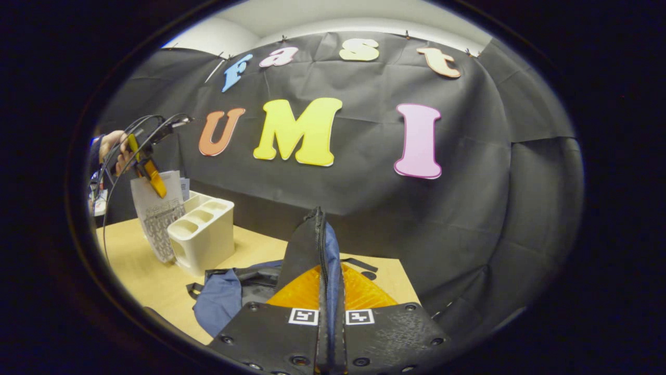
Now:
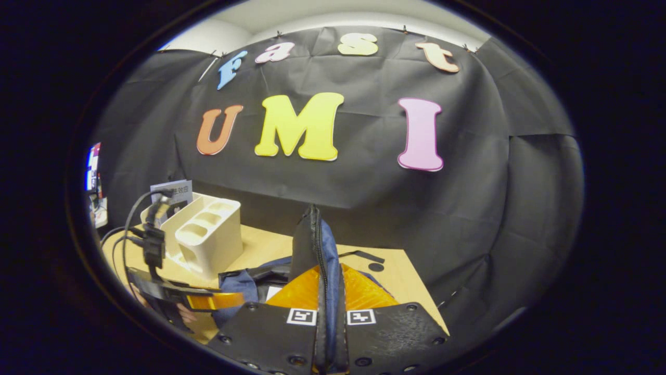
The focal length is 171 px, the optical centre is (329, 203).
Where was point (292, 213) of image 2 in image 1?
[286, 217]
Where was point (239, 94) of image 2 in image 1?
[242, 97]
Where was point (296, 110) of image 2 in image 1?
[295, 115]
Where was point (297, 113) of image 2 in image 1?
[296, 118]
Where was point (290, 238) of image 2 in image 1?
[284, 242]
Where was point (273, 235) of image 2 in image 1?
[267, 239]
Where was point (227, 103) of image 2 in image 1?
[230, 105]
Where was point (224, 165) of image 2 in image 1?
[223, 167]
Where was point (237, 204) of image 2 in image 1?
[231, 204]
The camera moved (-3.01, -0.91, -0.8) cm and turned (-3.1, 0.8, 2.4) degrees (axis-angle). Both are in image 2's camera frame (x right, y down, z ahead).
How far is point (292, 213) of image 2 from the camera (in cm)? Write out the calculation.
Same point in image 1: (286, 217)
Lens distortion: small
Corrected for the turn = (286, 217) rotated by (3.1, -0.8, -2.4) degrees = (284, 210)
Parallax in x = 284 - 292 = -8 px, too small to triangulate
Estimated depth ≈ 66.3 cm
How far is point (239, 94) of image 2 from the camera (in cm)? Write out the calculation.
Same point in image 1: (242, 97)
Lens distortion: too large to triangulate
Estimated depth ≈ 61.7 cm
